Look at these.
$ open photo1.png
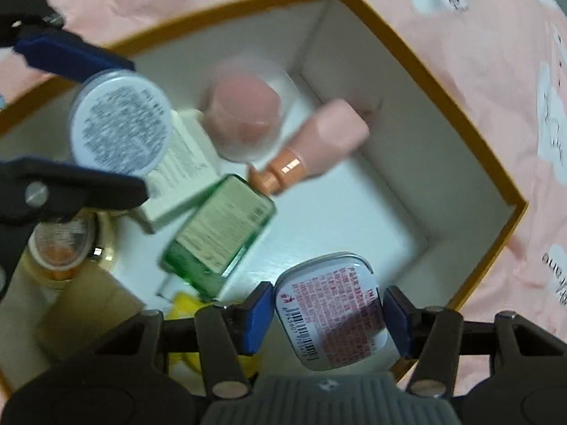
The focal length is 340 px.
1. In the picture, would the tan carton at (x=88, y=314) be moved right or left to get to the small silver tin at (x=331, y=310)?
right
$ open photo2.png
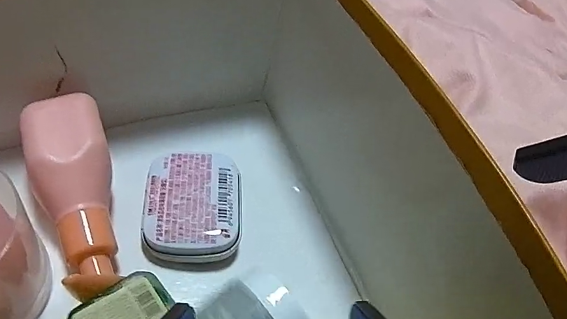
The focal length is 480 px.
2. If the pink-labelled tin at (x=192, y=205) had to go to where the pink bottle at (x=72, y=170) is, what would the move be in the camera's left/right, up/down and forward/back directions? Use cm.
left 5.2 centimeters / up 1.6 centimeters / back 2.5 centimeters
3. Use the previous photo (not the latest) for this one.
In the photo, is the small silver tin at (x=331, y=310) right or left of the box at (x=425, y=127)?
left
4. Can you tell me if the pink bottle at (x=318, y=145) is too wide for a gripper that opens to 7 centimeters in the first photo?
no
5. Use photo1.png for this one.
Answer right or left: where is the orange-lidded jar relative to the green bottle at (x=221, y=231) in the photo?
left
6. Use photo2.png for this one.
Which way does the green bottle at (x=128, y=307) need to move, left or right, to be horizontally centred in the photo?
right
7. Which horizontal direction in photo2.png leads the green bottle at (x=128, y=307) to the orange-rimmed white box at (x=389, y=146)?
right
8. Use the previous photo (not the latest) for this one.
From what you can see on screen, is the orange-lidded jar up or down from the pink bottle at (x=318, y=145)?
down
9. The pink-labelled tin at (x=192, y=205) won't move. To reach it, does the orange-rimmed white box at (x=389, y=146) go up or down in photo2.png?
down
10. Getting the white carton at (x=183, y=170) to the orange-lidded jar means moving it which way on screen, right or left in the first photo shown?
left
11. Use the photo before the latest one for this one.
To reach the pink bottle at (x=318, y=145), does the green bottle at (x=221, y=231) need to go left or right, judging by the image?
right
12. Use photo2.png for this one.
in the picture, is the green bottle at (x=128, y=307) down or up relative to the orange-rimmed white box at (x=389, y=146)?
down
